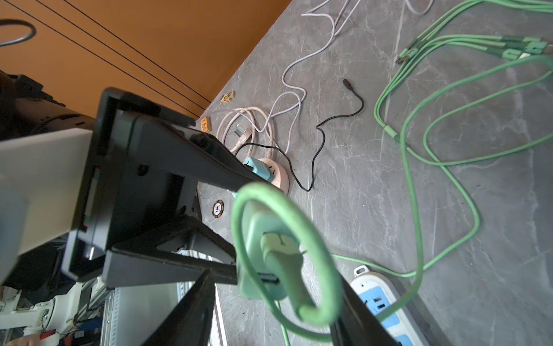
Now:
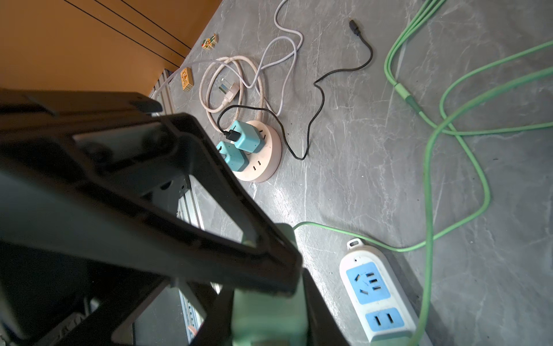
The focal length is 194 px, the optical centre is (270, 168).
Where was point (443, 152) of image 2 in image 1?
[433, 181]
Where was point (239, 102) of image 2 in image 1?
[252, 142]
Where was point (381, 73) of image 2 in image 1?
[372, 118]
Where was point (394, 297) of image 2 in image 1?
[404, 323]
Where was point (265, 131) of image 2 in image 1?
[274, 167]
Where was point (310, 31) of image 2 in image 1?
[312, 87]
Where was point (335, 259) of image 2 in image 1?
hidden
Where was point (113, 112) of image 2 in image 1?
moved
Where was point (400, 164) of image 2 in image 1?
[396, 193]
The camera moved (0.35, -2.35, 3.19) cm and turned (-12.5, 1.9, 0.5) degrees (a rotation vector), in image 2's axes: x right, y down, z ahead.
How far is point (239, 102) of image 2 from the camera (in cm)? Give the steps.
Match in image 1: (252, 142)
Lens distortion: small
Without the rotation = (252, 142) rotated by (12.5, -1.9, -0.5) degrees = (244, 97)
Parallax in x = 244 - 239 = 5 px, too small to triangulate
Depth ≈ 39.6 cm
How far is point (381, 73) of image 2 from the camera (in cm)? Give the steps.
Match in image 1: (372, 118)
Lens distortion: small, but non-square pixels can throw off triangulation
Depth ≈ 25.6 cm
